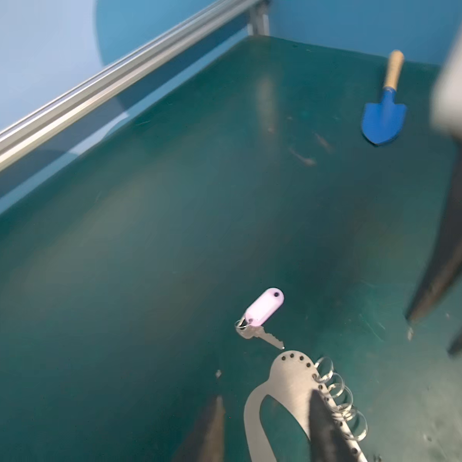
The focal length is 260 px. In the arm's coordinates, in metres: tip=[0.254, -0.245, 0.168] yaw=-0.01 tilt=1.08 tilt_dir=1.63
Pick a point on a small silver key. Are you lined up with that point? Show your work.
Small silver key: pixel (251, 331)
Going straight down, the gripper lands at: (282, 434)
Error right in the image ≈ -0.028 m
Error up in the image ≈ 0.084 m
Image right, in the arm's axes = (cos(yaw), sin(yaw)) = (cos(-0.01), sin(-0.01)) = (1.000, -0.010)
Image up, in the arm's axes = (-sin(yaw), cos(yaw)) = (0.010, 1.000)
Move = error right × image right + error up × image up = -0.028 × (1.000, -0.010) + 0.084 × (0.010, 1.000) = (-0.027, 0.084) m
New position = tip + move = (0.254, -0.245) + (-0.027, 0.084) = (0.227, -0.161) m
Distance to move = √((-0.027)² + 0.084²) = 0.088 m
Lined up (within 0.02 m)? 0.088 ≥ 0.02, so no
